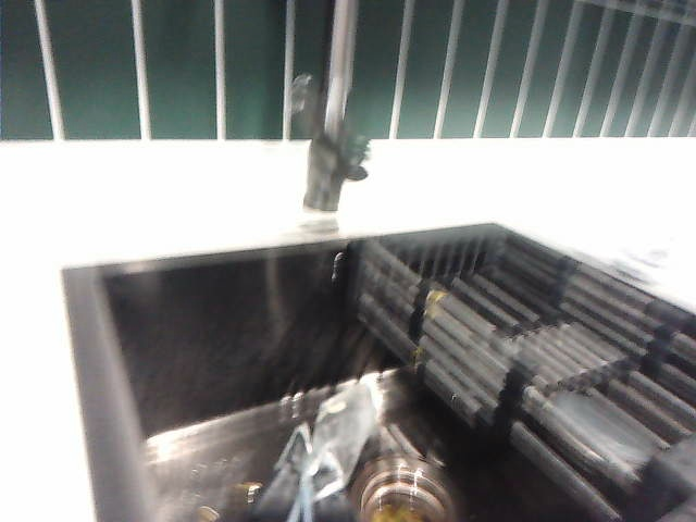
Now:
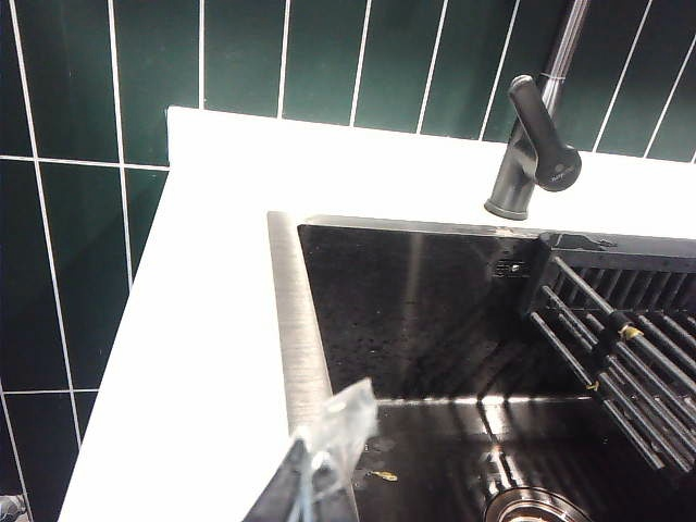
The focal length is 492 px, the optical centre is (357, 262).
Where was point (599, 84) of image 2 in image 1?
[384, 76]
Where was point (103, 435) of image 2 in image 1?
out of view
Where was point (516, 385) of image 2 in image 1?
[365, 364]
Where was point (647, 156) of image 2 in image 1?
[437, 136]
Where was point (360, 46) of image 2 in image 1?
[139, 56]
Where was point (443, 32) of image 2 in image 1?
[225, 36]
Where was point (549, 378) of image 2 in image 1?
[391, 351]
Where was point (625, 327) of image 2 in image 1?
[431, 293]
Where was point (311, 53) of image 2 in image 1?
[84, 68]
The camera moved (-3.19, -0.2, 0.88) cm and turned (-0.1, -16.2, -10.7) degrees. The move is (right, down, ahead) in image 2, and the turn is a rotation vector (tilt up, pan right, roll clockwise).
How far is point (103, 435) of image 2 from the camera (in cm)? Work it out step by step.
Same point in image 1: out of view, so can't triangulate
Estimated depth ~ 21.0 cm
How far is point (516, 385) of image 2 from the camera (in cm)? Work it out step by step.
Same point in image 1: (365, 364)
Lens distortion: small
With the camera's turn undone = (365, 364) rotated by (0.1, 16.2, 10.7) degrees = (487, 380)
Parallax in x = 487 - 516 = -29 px
Pixels from centre = 487 - 357 = 130 px
Depth = (focal length * move right - pixels from centre * move ahead) / parallax = (492 * (-3.19) - 130 * 0.88) / (-29) = (-1569.48 - 114.4) / (-29) = -1683.88 / (-29) = 58.1 cm
